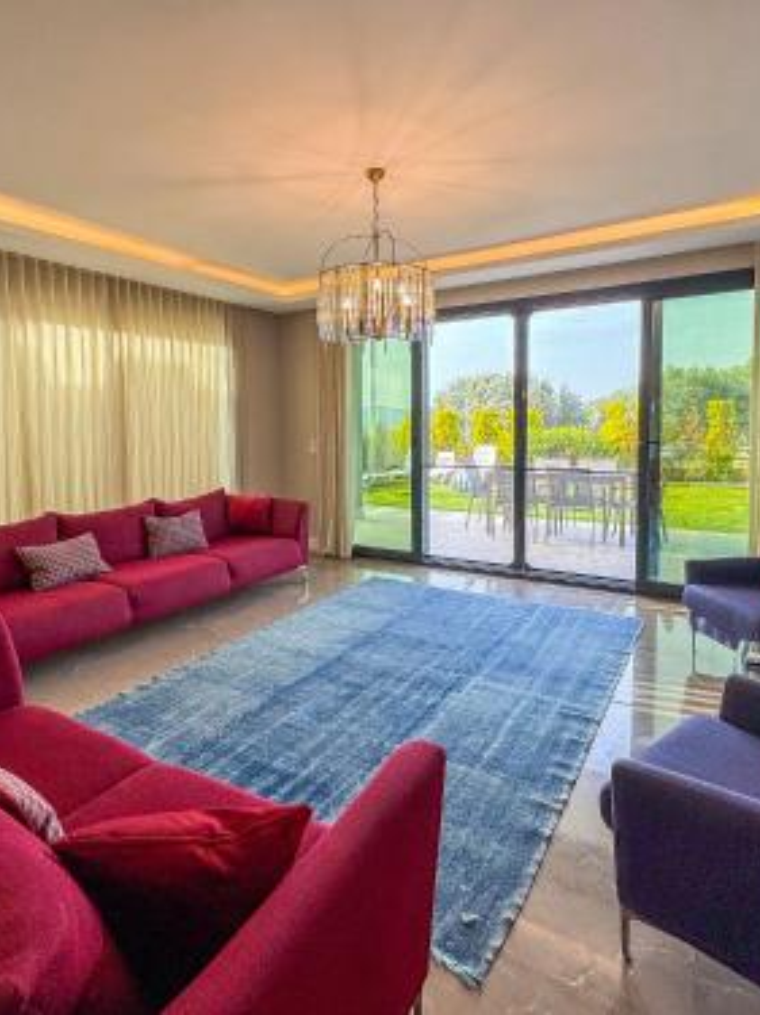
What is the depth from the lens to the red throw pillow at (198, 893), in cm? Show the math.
Edge pixels: (107, 927), (309, 807)
True size across the view ≈ 32.8 cm
Size in pixels = √((309 − 107)² + (927 − 807)²) = 235 px
Focal length ≈ 650 px
Distance = focal length × true size ÷ size in pixels = 650 × 32.8 ÷ 235 = 90.7 cm
